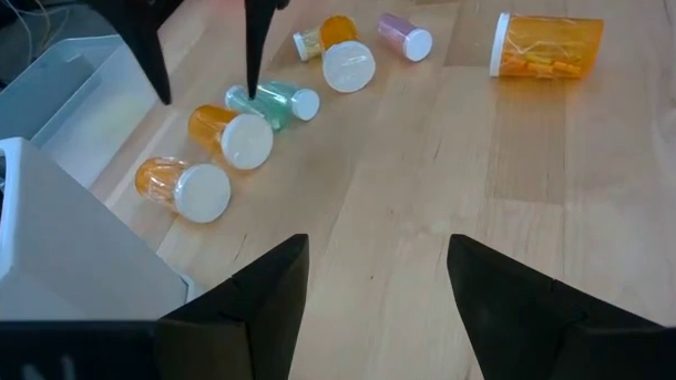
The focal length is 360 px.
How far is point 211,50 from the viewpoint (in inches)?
17.88

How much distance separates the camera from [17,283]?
0.118 m

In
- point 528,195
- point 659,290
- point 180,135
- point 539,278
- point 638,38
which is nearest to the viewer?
point 539,278

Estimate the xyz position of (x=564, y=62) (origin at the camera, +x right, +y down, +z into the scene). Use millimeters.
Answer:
(168, -94, 261)

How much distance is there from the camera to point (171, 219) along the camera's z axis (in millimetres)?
306

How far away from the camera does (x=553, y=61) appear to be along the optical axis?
26.3 cm

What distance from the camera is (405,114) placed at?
11.93 inches

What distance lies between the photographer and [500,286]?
73 mm

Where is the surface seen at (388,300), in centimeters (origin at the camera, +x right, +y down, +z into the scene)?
(3.1, 6.7, 21.7)

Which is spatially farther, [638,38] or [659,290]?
[638,38]

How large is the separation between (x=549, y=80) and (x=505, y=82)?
0.032 m

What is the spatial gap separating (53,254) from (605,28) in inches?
15.99

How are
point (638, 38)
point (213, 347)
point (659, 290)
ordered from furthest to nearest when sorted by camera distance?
point (638, 38)
point (659, 290)
point (213, 347)

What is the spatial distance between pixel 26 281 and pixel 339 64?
0.261 m

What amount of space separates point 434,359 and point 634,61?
27.2 centimetres

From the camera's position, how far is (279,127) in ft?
1.089

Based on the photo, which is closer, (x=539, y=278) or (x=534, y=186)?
(x=539, y=278)

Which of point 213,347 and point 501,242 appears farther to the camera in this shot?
point 501,242

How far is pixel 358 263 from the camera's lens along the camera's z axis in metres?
0.236

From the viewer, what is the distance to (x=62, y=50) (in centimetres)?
43.4

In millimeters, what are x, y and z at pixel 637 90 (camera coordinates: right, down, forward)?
(218, -73, 255)

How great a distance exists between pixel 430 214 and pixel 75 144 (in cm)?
39.4

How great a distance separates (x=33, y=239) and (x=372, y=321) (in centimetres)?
16.6
